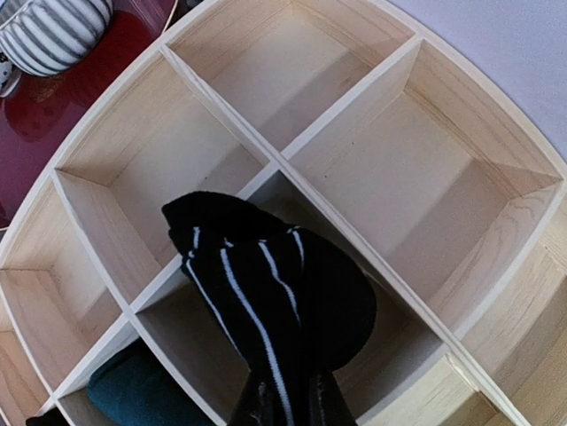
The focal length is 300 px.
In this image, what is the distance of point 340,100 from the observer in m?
0.104

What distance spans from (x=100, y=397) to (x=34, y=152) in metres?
0.204

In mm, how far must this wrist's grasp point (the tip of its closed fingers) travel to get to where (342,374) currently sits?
52

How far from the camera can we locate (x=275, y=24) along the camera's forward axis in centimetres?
16.2

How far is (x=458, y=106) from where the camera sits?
0.119 metres

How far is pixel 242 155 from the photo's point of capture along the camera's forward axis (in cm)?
15.5

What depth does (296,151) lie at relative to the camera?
0.103 meters

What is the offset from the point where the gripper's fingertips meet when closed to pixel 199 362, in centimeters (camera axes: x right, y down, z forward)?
(-3.8, 0.8, 1.8)

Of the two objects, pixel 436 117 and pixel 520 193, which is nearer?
pixel 520 193

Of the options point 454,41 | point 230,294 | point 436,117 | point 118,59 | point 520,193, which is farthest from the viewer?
point 118,59

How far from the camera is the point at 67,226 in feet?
0.509

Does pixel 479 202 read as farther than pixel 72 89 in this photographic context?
No

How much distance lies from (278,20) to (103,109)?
115 millimetres

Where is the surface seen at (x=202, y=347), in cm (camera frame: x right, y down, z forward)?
(-3.8, 6.0, 12.1)

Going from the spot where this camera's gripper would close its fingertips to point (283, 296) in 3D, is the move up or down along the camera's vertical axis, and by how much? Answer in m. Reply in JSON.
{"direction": "up", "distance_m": 0.032}

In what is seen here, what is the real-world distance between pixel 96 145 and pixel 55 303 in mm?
110

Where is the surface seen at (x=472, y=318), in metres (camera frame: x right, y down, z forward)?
(0.064, 0.037, 0.086)

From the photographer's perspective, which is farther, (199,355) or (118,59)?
(118,59)

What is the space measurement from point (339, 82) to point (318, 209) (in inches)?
3.58

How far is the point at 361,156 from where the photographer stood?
14.7 centimetres

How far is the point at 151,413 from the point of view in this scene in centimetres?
10.0

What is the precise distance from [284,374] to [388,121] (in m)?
0.130

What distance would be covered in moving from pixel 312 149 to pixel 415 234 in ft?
0.223

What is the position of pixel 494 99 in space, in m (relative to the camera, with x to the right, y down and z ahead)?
(0.084, -0.045, 0.096)

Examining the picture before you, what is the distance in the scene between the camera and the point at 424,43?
104mm

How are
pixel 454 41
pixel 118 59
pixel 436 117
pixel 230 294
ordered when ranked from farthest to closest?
pixel 118 59 > pixel 436 117 > pixel 454 41 > pixel 230 294

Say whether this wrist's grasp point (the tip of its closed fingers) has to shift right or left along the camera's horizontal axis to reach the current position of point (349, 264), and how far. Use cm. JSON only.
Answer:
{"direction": "right", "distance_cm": 1.8}
